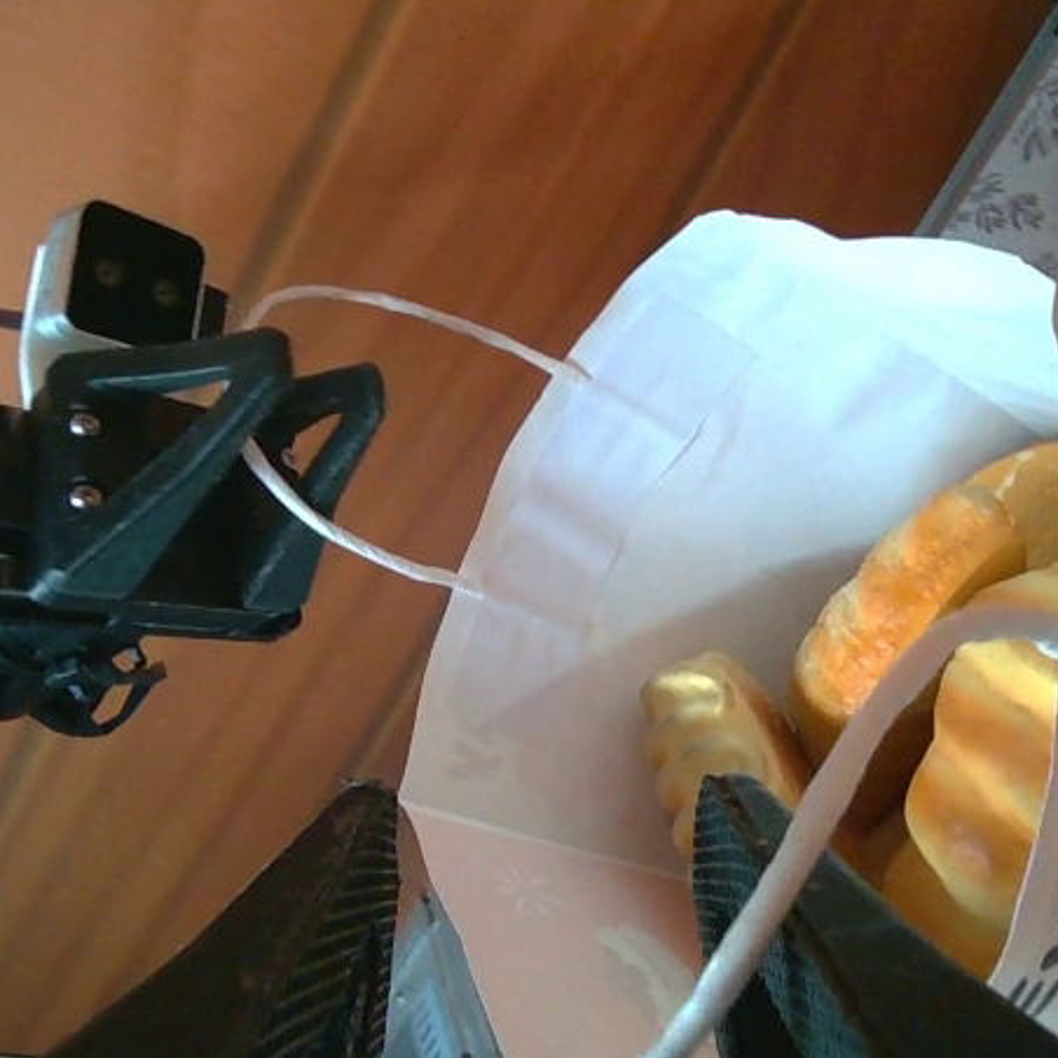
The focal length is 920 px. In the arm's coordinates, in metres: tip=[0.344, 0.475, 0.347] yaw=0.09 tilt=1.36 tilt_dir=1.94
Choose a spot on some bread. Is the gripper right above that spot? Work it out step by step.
Bread: at (958, 544)
Going straight down, the gripper lands at: (1036, 982)
Error right in the image ≈ -0.008 m
Error up in the image ≈ 0.128 m
Image right, in the arm's axes = (cos(yaw), sin(yaw)) = (cos(0.09), sin(0.09)) = (0.996, 0.090)
Image up, in the arm's axes = (-sin(yaw), cos(yaw)) = (-0.090, 0.996)
Move = error right × image right + error up × image up = -0.008 × (0.996, 0.090) + 0.128 × (-0.090, 0.996) = (-0.019, 0.127) m
New position = tip + move = (0.344, 0.475) + (-0.019, 0.127) = (0.325, 0.602) m
Distance to move = √((-0.019)² + 0.127²) = 0.128 m
Lined up (within 0.02 m)? 0.128 ≥ 0.02, so no
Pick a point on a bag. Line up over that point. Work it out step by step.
Bag: at (792, 380)
Going straight down, the gripper lands at: (1036, 982)
Error right in the image ≈ -0.021 m
Error up in the image ≈ 0.189 m
Image right, in the arm's axes = (cos(yaw), sin(yaw)) = (cos(0.09), sin(0.09)) = (0.996, 0.090)
Image up, in the arm's axes = (-sin(yaw), cos(yaw)) = (-0.090, 0.996)
Move = error right × image right + error up × image up = -0.021 × (0.996, 0.090) + 0.189 × (-0.090, 0.996) = (-0.038, 0.186) m
New position = tip + move = (0.344, 0.475) + (-0.038, 0.186) = (0.306, 0.661) m
Distance to move = √((-0.038)² + 0.186²) = 0.190 m
Already lined up (within 0.02 m)? 0.190 ≥ 0.02, so no
